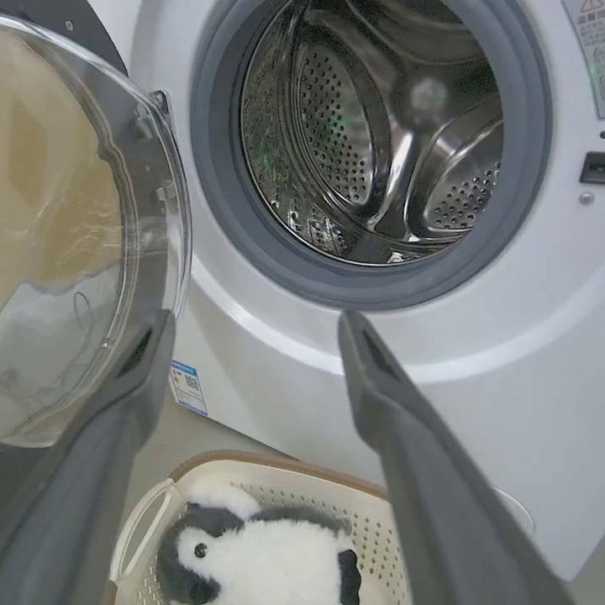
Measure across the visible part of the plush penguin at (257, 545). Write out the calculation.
Actual span ≈ 20.8 cm
Edge pixels: (160, 545), (353, 545)
Span in pixels = 353 − 160 = 193 px
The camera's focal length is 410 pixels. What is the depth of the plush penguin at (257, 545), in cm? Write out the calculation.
Depth = focal length × actual span ÷ span in pixels = 410 × 20.8 ÷ 193 = 44.2 cm
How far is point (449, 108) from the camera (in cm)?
62.7
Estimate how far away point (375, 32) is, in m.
0.640
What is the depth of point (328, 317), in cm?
47.5
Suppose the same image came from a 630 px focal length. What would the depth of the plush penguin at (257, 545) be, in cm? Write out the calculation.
Depth = focal length × actual span ÷ span in pixels = 630 × 20.8 ÷ 193 = 67.9 cm
